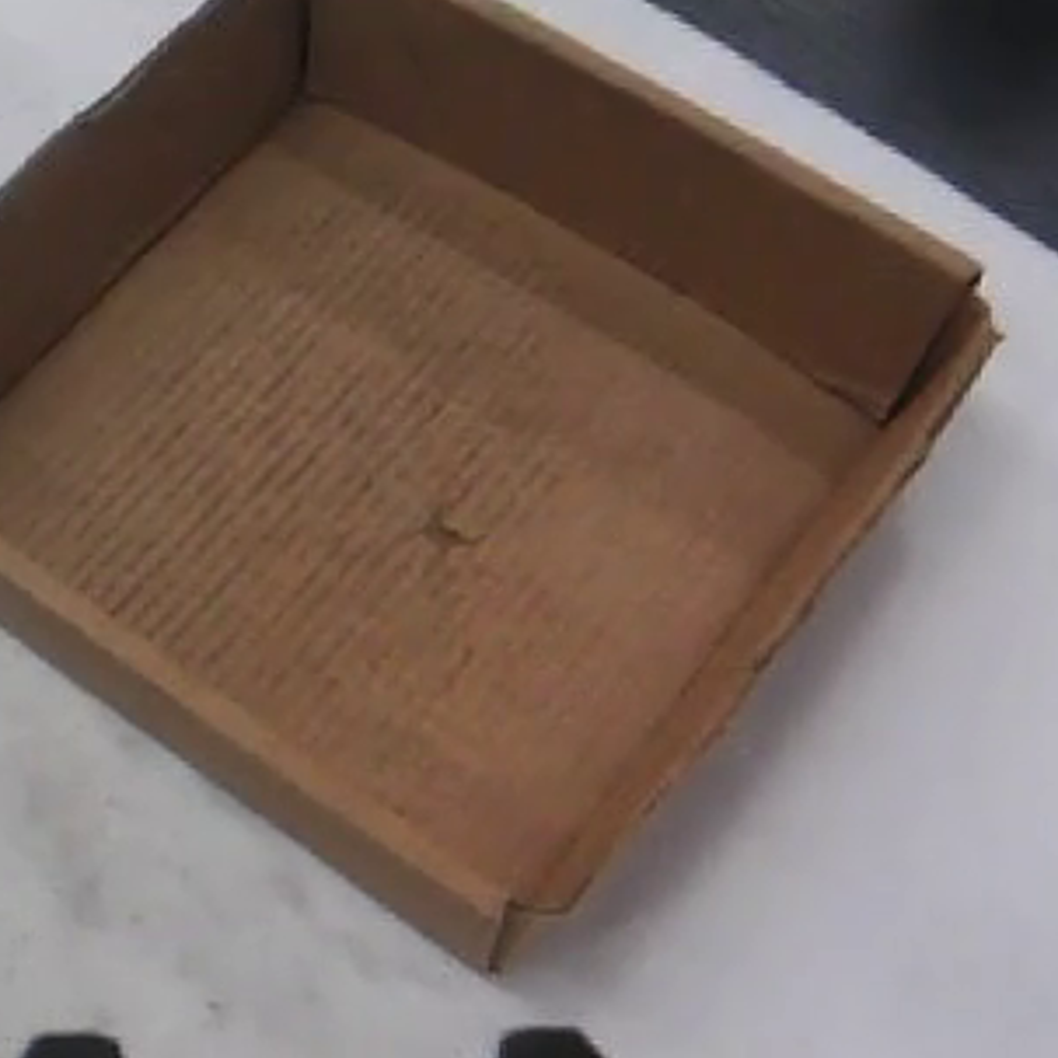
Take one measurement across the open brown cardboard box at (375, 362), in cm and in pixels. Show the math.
Real size ≈ 16.9 cm
Edges: (60, 130), (774, 655)
Size in the image = √((774 − 60)² + (655 − 130)²) = 886 px
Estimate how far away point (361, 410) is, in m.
0.34
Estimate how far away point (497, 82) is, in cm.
34.7
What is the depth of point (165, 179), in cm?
35.9
